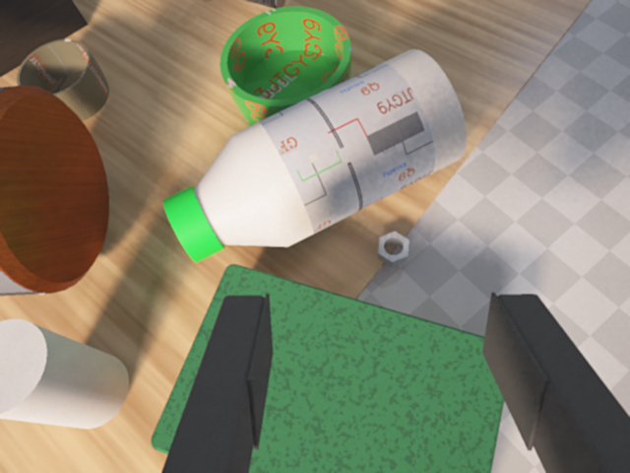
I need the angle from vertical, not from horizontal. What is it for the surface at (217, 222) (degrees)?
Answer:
38
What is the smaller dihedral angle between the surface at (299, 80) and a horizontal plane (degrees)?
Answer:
0
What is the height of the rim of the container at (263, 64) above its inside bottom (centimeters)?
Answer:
2.4
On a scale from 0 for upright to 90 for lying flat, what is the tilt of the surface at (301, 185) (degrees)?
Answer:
46
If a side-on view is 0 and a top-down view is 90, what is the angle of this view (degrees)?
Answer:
64
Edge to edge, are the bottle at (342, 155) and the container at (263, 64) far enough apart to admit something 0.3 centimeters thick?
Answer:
Yes
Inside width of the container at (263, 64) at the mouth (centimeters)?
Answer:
5.8
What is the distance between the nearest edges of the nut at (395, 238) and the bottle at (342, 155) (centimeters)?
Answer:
1.5
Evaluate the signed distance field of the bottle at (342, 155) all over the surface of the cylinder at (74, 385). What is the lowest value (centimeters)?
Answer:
5.2
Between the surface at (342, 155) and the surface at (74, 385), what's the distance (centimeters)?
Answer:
12.7
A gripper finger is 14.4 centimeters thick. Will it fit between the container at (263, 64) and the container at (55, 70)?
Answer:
No
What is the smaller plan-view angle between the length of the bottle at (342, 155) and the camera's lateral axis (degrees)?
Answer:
26
